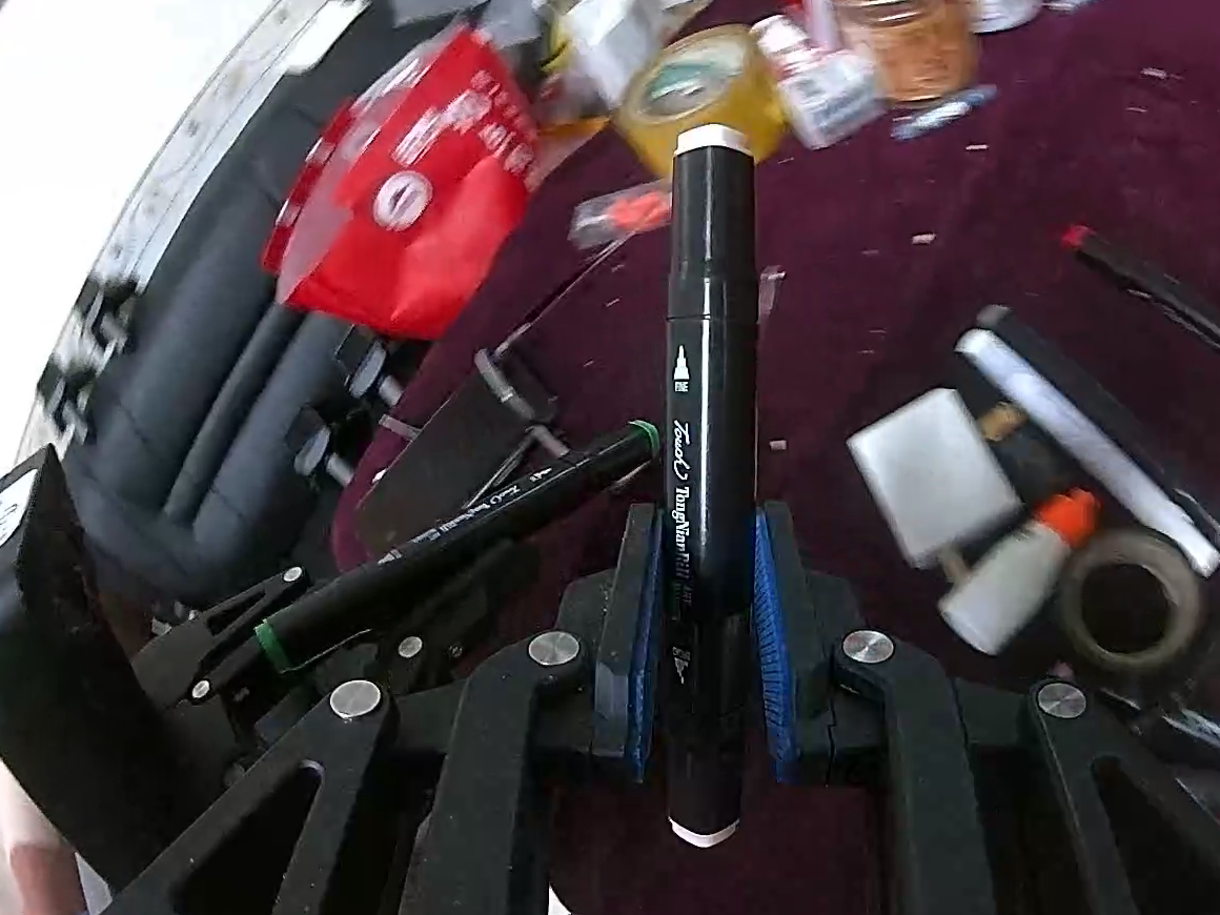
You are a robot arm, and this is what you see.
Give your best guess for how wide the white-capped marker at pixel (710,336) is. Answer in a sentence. For the white-capped marker at pixel (710,336), the width is 16 mm.
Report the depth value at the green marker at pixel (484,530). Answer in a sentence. Looking through the camera, the green marker at pixel (484,530) is about 177 mm away.
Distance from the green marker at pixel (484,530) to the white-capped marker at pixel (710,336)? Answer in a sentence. Measured point to point, the white-capped marker at pixel (710,336) and the green marker at pixel (484,530) are 106 mm apart.
